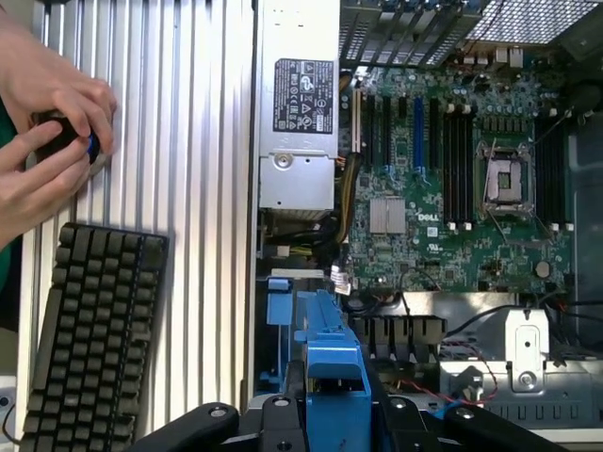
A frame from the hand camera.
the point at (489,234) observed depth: 46cm
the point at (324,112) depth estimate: 31cm
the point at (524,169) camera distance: 47cm
